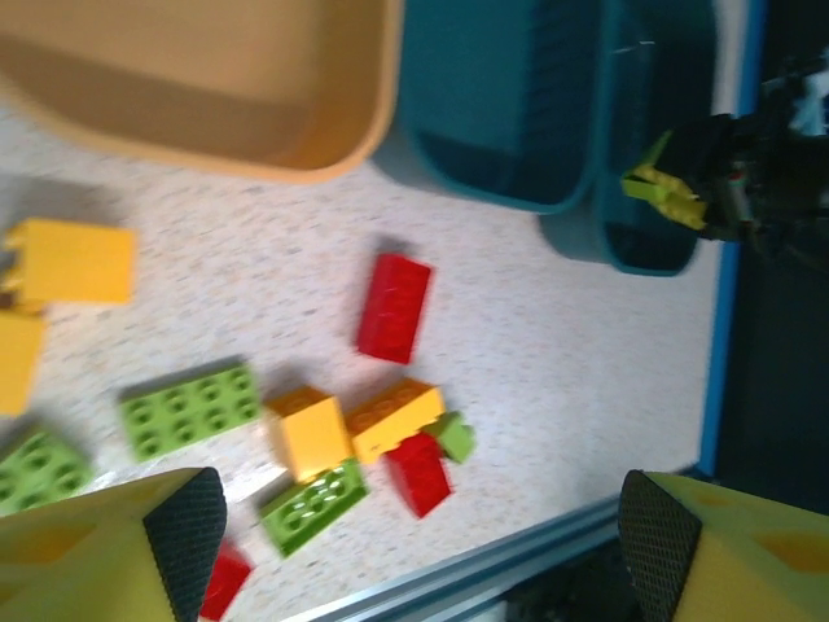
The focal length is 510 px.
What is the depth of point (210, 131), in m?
0.249
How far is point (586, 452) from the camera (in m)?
0.482
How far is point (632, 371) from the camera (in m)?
0.518
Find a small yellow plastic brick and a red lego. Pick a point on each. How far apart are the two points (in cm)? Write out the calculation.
Small yellow plastic brick: pixel (407, 407), depth ≈ 30.6 cm
Red lego: pixel (398, 285), depth ≈ 30.6 cm
Gap across the image ≈ 7.4 cm
Depth gap = 30.6 - 30.6 = 0.0 cm
Total distance = √(gap across the image² + depth gap²) = √(7.4² + 0.0²) = 7.4 cm
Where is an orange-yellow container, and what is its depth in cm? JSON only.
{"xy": [277, 90], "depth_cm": 26.7}
